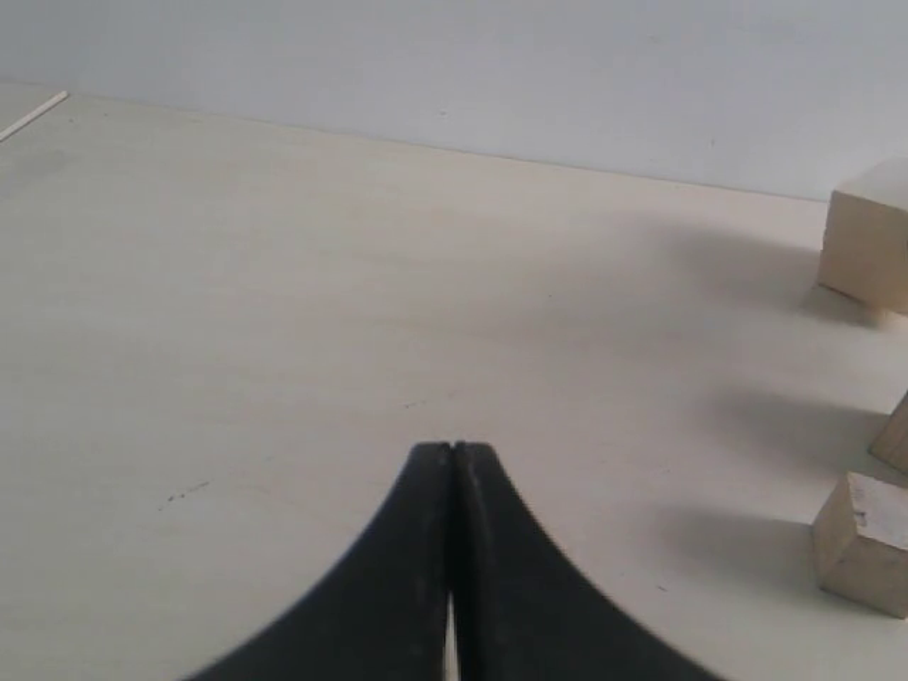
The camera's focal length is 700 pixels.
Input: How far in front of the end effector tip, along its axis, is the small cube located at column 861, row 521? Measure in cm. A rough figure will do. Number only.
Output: 15
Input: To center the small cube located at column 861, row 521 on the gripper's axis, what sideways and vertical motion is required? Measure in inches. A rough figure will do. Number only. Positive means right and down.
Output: (7, 5)
